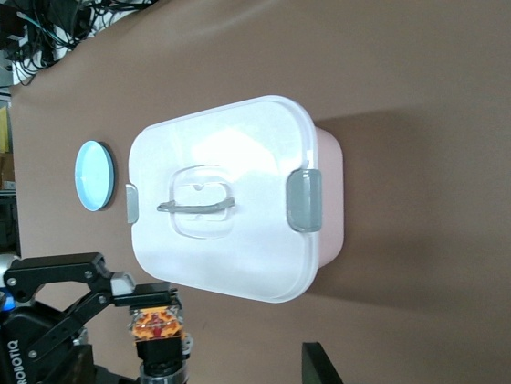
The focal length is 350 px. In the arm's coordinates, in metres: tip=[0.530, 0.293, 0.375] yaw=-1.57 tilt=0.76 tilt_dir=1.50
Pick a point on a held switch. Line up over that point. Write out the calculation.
Held switch: pixel (157, 332)
Going straight down, the gripper lands at: (419, 250)
Gap right in the image ≈ -0.076 m
Gap up in the image ≈ -0.021 m
Image right, in the arm's axes = (cos(yaw), sin(yaw)) = (cos(-1.57), sin(-1.57)) = (0.001, -1.000)
Image up, in the arm's axes = (-sin(yaw), cos(yaw)) = (1.000, 0.001)
Move = gap right · image right + gap up · image up = -0.076 · (0.001, -1.000) + (-0.021) · (1.000, 0.001) = (-0.021, 0.076) m
Goal = tip + move = (0.530, 0.293) + (-0.021, 0.076) = (0.509, 0.369) m
Distance to move = √((-0.021)² + 0.076²) = 0.079 m
Lined up before the move (within 0.02 m)? 0.079 ≥ 0.02, so no
